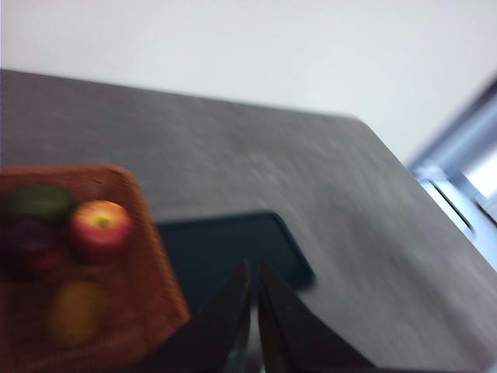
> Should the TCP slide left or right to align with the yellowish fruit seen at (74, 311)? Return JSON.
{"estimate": "left"}
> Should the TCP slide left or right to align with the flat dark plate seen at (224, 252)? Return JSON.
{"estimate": "left"}
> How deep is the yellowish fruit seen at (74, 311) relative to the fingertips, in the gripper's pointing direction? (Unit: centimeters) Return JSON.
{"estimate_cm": 18.3}
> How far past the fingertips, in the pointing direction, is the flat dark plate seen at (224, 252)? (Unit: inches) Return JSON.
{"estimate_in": 15.1}
